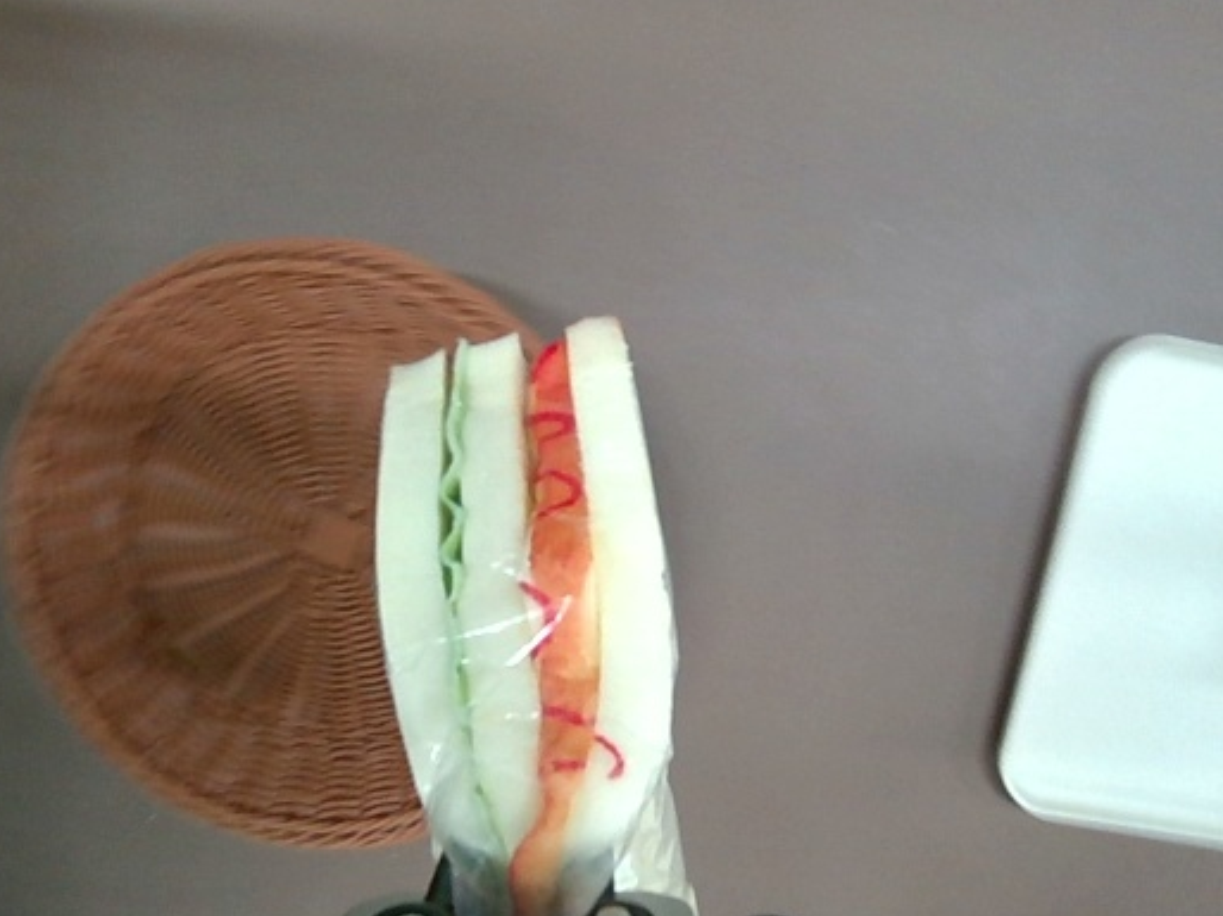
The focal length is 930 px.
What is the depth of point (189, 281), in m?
0.408
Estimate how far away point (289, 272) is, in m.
0.412
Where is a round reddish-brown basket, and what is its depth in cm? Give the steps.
Position in the image: (189, 491)
Edge pixels: (177, 803), (310, 240)
Apparent size = √((310 − 177)² + (803 − 240)²) = 578 px
True size ≈ 27.9 cm
Depth = focal length × true size / apparent size = 930 × 27.9 / 578 = 44.9 cm
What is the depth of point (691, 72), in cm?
45.2
